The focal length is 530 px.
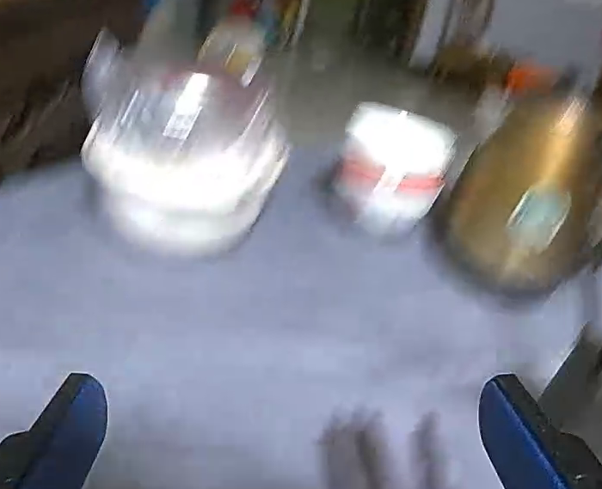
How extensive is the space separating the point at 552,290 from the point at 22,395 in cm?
52.2

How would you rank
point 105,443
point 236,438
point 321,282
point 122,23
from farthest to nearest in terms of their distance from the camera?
point 122,23 > point 321,282 > point 236,438 > point 105,443

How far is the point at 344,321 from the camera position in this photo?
1.468ft

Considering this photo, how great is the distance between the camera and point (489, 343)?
18.26 inches

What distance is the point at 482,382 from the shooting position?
0.416 metres

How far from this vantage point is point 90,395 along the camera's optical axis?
0.103m

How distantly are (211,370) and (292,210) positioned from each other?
267 mm

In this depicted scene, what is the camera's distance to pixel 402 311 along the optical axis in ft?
1.566

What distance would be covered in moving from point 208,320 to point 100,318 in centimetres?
8.5

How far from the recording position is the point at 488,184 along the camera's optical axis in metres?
0.505

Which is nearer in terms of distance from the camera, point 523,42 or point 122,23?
point 122,23

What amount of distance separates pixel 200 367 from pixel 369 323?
6.20 inches

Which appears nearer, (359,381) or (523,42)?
(359,381)

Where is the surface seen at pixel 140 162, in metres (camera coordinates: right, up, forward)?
(-0.127, 0.065, 0.404)

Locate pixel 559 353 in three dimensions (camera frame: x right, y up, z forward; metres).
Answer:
(0.257, -0.109, 0.474)

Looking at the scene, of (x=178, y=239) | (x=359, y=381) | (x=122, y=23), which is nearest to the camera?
(x=359, y=381)

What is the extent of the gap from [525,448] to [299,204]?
0.527 m

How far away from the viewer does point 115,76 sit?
39.8 cm

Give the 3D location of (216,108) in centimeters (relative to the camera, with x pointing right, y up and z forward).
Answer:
(-6.6, 10.5, 39.8)

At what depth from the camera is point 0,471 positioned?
0.236 ft

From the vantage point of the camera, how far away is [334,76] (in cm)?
365.3

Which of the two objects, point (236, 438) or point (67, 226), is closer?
point (236, 438)

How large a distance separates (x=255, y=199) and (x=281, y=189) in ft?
0.606
